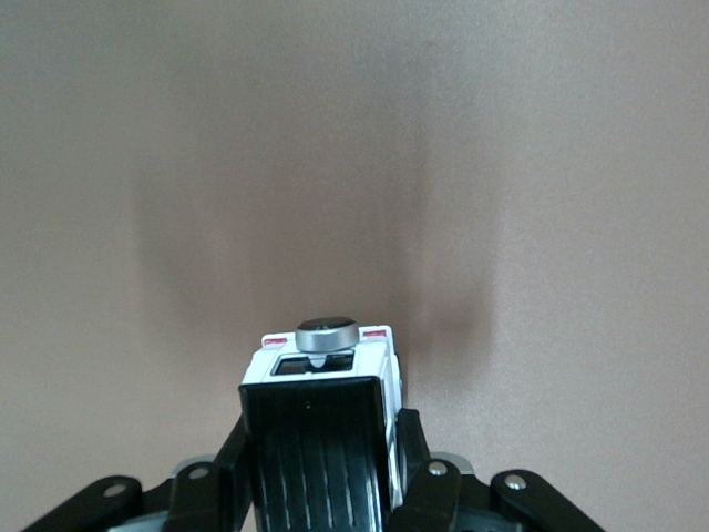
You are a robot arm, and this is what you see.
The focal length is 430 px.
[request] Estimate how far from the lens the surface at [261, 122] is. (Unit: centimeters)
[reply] 16.6cm
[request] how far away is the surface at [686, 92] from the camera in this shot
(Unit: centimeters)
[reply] 14.7cm
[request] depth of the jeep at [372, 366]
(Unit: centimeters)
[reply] 12.5cm
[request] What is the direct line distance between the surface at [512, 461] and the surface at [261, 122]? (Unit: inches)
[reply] 6.5in
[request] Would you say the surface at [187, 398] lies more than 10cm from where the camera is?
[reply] Yep
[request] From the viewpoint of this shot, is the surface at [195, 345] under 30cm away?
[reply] Yep
